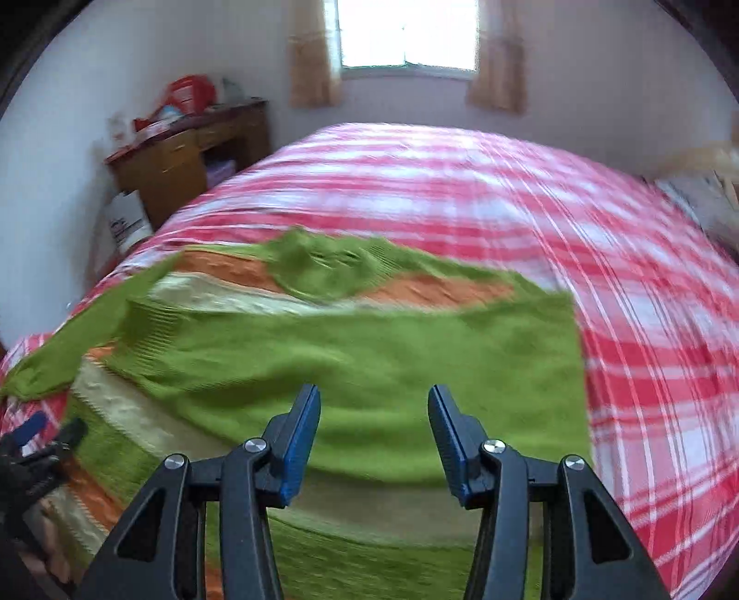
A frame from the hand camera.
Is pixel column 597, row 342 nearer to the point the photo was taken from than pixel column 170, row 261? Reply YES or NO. YES
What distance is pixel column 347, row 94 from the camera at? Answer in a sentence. It's roughly 61.0 inches from the lens.
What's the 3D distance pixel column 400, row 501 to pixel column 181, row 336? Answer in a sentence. My estimate is 7.6 inches.
